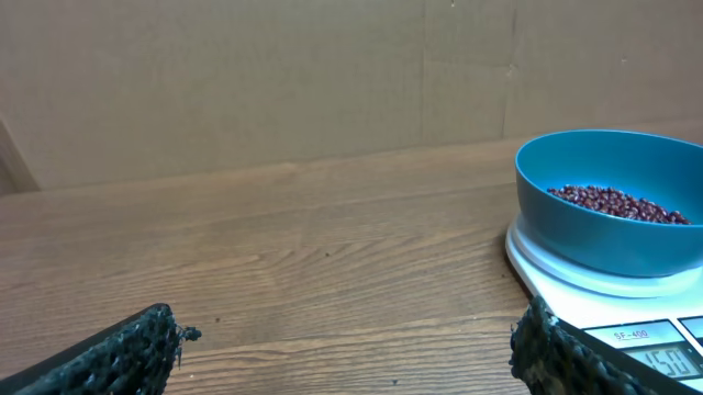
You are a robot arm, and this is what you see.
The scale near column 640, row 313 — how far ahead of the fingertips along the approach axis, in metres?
The scale near column 640, row 313: 0.127 metres.
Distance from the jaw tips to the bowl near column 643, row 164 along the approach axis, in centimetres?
25.0 centimetres along the approach axis.
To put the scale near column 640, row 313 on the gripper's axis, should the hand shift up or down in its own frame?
Move the gripper down.
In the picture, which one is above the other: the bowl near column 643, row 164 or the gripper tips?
The bowl near column 643, row 164 appears above the gripper tips in the picture.
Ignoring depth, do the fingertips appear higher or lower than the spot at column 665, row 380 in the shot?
The fingertips are higher in the shot.
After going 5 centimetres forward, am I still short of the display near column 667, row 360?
yep
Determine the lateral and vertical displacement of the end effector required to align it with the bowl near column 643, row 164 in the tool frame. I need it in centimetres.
You'd move 27.9 centimetres right and 4.7 centimetres down.
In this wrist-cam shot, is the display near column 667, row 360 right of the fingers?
yep
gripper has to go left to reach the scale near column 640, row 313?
nope
